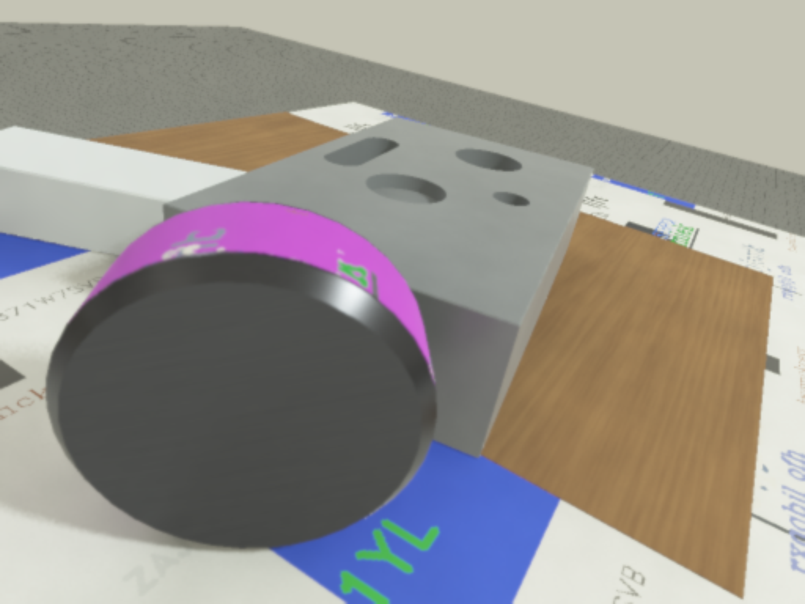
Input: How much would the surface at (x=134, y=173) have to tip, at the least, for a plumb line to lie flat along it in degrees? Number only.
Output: 90
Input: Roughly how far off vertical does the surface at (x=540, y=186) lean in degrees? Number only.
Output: 90
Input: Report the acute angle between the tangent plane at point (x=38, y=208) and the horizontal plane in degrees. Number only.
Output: 90
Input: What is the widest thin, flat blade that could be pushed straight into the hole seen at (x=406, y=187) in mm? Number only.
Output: 36
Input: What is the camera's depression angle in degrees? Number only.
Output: 30
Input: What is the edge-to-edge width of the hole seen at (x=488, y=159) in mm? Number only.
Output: 37
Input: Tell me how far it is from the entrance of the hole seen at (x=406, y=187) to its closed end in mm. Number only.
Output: 7
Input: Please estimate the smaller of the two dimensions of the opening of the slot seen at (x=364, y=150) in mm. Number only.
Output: 19
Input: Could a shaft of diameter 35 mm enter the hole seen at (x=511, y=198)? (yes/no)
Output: No.
